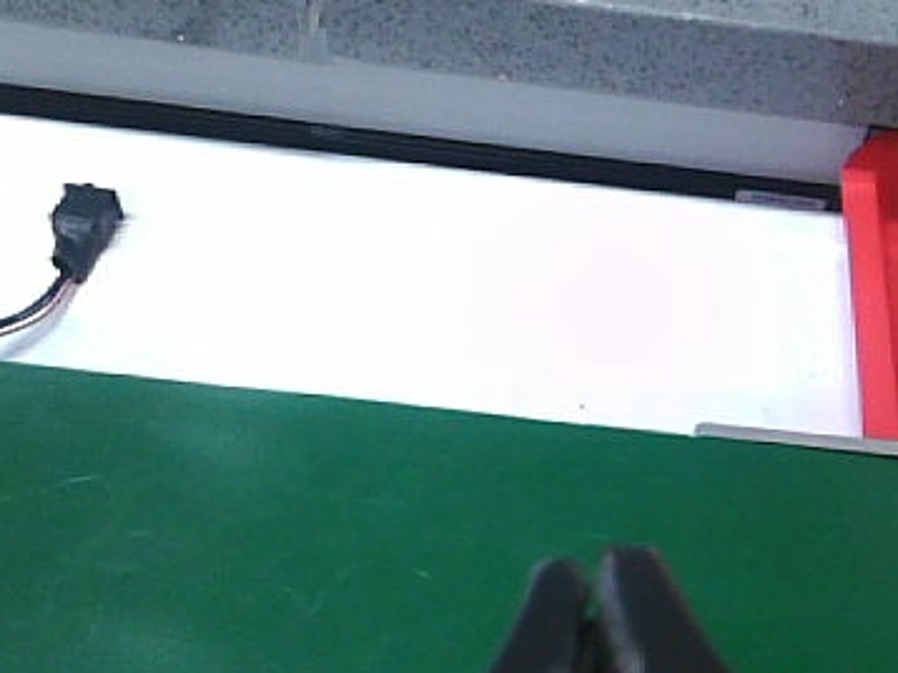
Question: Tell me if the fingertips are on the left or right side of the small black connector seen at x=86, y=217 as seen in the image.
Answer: right

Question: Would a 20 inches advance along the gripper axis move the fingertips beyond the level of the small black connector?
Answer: yes

